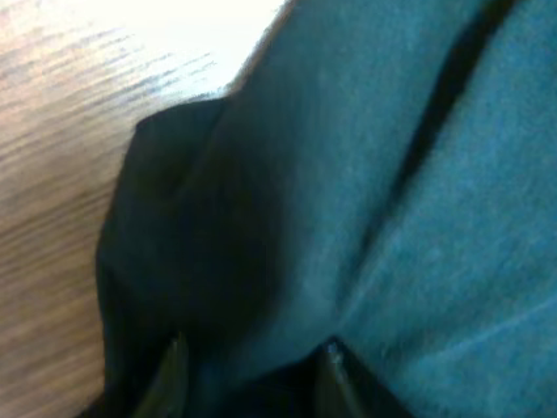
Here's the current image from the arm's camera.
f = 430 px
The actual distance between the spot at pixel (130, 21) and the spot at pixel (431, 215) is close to 8.0 centimetres.
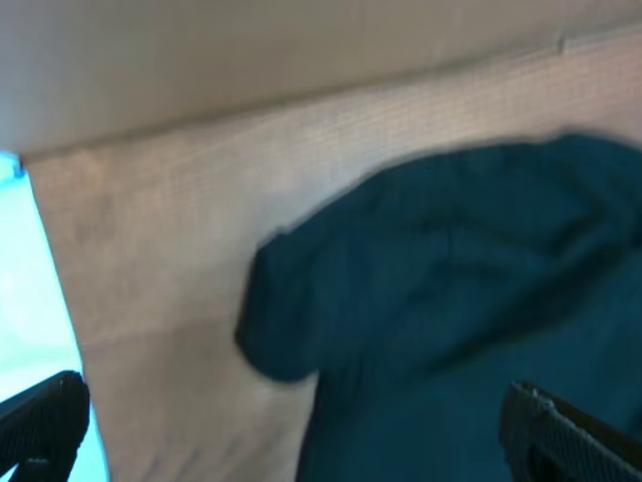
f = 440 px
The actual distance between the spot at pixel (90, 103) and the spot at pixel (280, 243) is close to 17.1 centimetres.
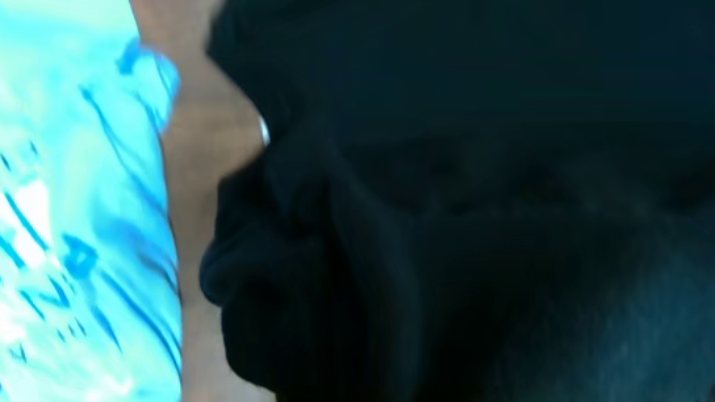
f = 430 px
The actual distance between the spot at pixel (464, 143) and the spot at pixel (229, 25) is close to 21.5 centimetres.
